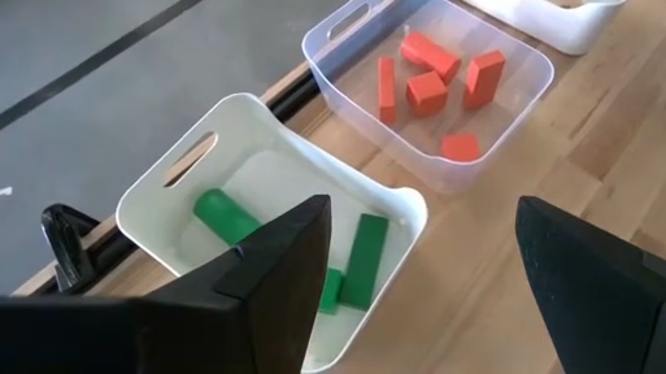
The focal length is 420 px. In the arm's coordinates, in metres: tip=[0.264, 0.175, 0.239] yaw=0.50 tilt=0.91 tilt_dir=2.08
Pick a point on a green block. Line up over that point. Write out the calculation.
Green block: pixel (371, 231)
Spot straight below the gripper: (415, 344)
Gap right in the image ~ -0.035 m
Gap up in the image ~ 0.085 m
Image right, in the arm's axes = (cos(yaw), sin(yaw)) = (cos(0.50), sin(0.50)) = (0.878, 0.479)
Image up, in the arm's axes = (-sin(yaw), cos(yaw)) = (-0.479, 0.878)
Move = gap right * image right + gap up * image up = -0.035 * (0.878, 0.479) + 0.085 * (-0.479, 0.878) = (-0.071, 0.058) m
Target = tip + move = (0.264, 0.175) + (-0.071, 0.058) = (0.193, 0.233) m
Length of the move = sqrt((-0.071)**2 + 0.058**2) = 0.092 m
Lined up before moving (within 0.02 m)? 0.092 >= 0.02, so no
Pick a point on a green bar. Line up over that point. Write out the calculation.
Green bar: pixel (218, 211)
Spot straight below the gripper: (415, 344)
Gap right in the image ~ -0.163 m
Gap up in the image ~ 0.099 m
Image right, in the arm's axes = (cos(yaw), sin(yaw)) = (cos(0.50), sin(0.50)) = (0.878, 0.479)
Image up, in the arm's axes = (-sin(yaw), cos(yaw)) = (-0.479, 0.878)
Move = gap right * image right + gap up * image up = -0.163 * (0.878, 0.479) + 0.099 * (-0.479, 0.878) = (-0.191, 0.009) m
Target = tip + move = (0.264, 0.175) + (-0.191, 0.009) = (0.073, 0.184) m
Length of the move = sqrt((-0.191)**2 + 0.009**2) = 0.191 m
Lined up before moving (within 0.02 m)? 0.191 >= 0.02, so no
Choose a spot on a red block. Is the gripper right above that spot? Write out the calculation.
Red block: pixel (487, 64)
Spot straight below the gripper: (415, 344)
Gap right in the image ~ 0.072 m
Gap up in the image ~ 0.225 m
Image right, in the arm's axes = (cos(yaw), sin(yaw)) = (cos(0.50), sin(0.50)) = (0.878, 0.479)
Image up, in the arm's axes = (-sin(yaw), cos(yaw)) = (-0.479, 0.878)
Move = gap right * image right + gap up * image up = 0.072 * (0.878, 0.479) + 0.225 * (-0.479, 0.878) = (-0.045, 0.232) m
Target = tip + move = (0.264, 0.175) + (-0.045, 0.232) = (0.219, 0.407) m
Length of the move = sqrt((-0.045)**2 + 0.232**2) = 0.236 m
Lined up (within 0.02 m)? 0.236 >= 0.02, so no
